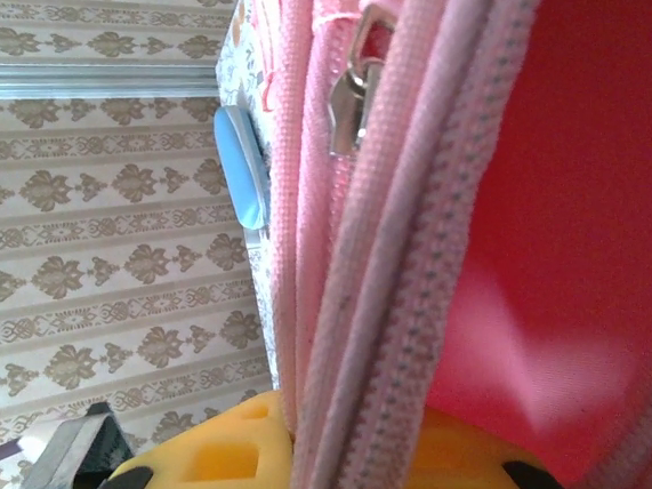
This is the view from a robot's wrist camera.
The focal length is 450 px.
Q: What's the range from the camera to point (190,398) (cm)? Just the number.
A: 74.7
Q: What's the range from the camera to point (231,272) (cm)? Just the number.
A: 80.5
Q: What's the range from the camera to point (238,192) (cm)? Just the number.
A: 57.8
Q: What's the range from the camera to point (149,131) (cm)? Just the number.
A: 78.5
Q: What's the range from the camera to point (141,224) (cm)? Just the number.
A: 75.7
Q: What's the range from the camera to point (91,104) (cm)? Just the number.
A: 75.2
